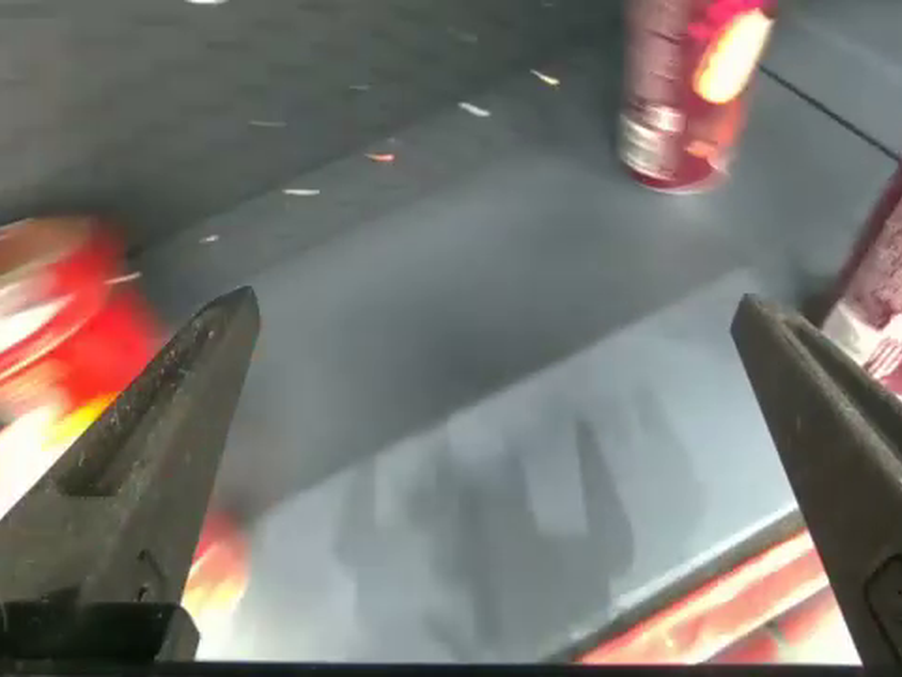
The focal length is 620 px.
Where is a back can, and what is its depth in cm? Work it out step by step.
Pixel: (683, 94)
Opposite edges: (624, 89), (744, 97)
Apparent span = √((744 − 624)² + (97 − 89)²) = 120 px
Real span ≈ 6.5 cm
Distance from the camera = focal length × real span ÷ apparent span = 620 × 6.5 ÷ 120 = 33.6 cm
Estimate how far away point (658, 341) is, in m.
0.34
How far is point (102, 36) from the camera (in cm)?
28.1
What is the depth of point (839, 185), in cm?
38.0
